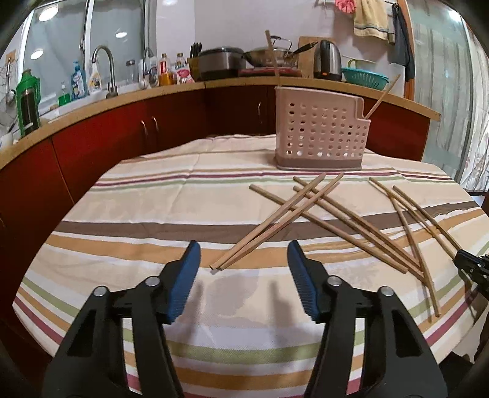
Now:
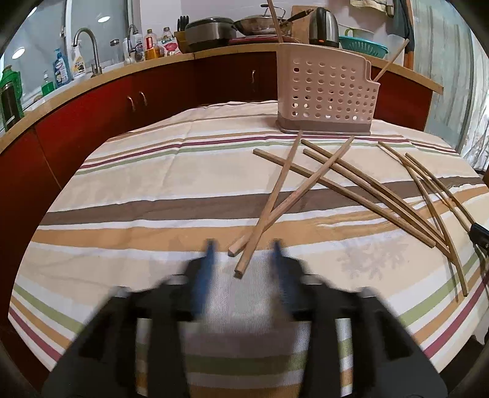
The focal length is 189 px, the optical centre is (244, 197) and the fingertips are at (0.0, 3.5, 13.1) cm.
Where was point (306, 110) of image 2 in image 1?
[299, 149]
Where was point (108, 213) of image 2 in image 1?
[123, 229]
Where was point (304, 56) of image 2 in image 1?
[299, 99]
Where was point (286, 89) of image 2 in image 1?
[282, 130]
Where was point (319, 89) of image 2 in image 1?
[311, 130]
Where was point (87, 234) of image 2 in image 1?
[103, 245]
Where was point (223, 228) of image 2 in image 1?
[217, 250]
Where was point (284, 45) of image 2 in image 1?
[280, 89]
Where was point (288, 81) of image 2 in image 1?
[284, 123]
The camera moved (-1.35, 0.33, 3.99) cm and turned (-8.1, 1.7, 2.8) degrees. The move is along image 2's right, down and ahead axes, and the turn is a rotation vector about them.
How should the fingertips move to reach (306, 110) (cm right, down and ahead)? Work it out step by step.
In image 1: (299, 149)
Lens distortion: too large to triangulate
Depth ≈ 26.2 cm
Right of the camera ≈ 9.6 cm
Down from the camera ≈ -13.5 cm
Offset = (right, down, depth) − fingertips = (9.6, -13.5, 26.2) − (0.0, 3.5, 13.1) = (9.6, -17.0, 13.1) cm
Would closing now pinch that exact spot? no
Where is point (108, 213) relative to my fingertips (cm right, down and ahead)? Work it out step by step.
In image 1: (123, 229)
Lens distortion: too large to triangulate
Depth ≈ 17.3 cm
Right of the camera ≈ -15.4 cm
Down from the camera ≈ 1.8 cm
Offset = (right, down, depth) − fingertips = (-15.4, 1.8, 17.3) − (0.0, 3.5, 13.1) = (-15.4, -1.7, 4.2) cm
Would closing now pinch that exact spot? no
